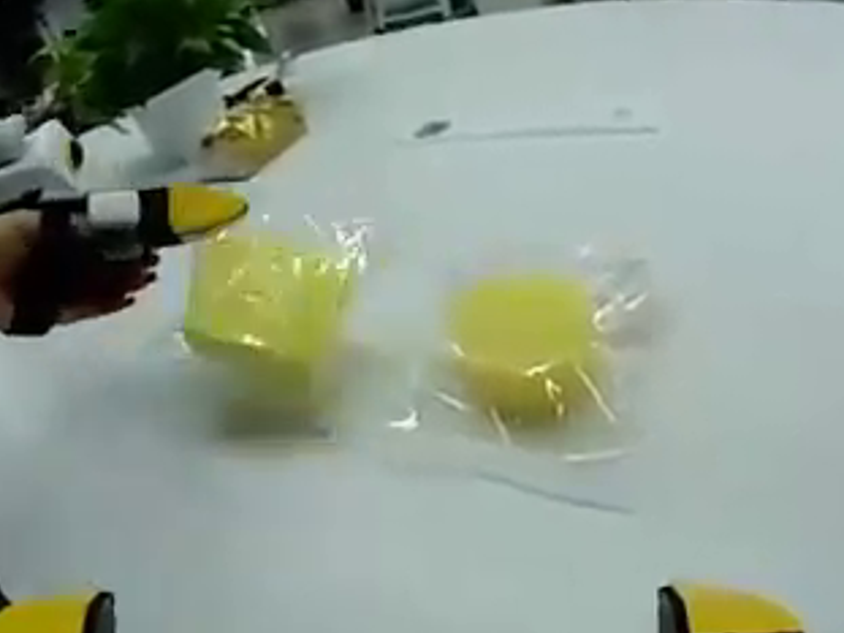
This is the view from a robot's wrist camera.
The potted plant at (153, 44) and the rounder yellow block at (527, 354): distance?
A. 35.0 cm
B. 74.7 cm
B. 74.7 cm
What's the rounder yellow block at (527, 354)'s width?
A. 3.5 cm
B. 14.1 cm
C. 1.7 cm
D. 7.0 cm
D. 7.0 cm
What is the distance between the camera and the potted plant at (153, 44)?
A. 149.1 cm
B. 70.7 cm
B. 70.7 cm
